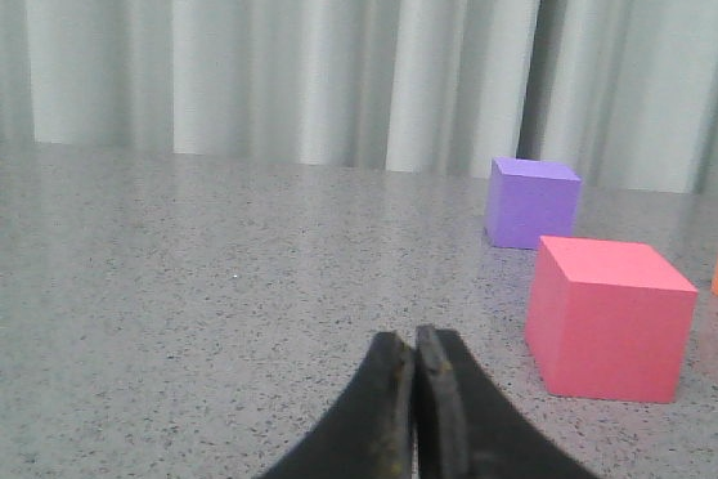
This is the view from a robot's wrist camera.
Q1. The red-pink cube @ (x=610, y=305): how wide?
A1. About 8.2cm

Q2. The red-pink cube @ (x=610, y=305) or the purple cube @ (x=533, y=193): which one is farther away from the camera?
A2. The purple cube

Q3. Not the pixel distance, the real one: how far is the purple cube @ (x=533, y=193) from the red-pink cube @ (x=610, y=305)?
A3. About 20.3cm

